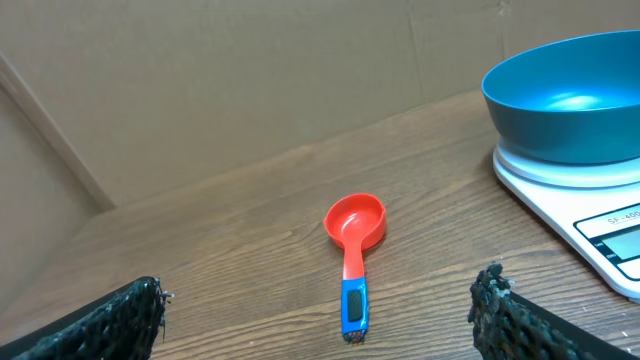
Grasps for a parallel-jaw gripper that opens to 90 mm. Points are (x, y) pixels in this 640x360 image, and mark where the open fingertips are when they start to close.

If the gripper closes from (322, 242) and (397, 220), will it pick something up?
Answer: Yes

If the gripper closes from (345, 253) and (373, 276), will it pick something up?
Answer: No

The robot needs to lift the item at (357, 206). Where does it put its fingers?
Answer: [[336, 270], [381, 257]]

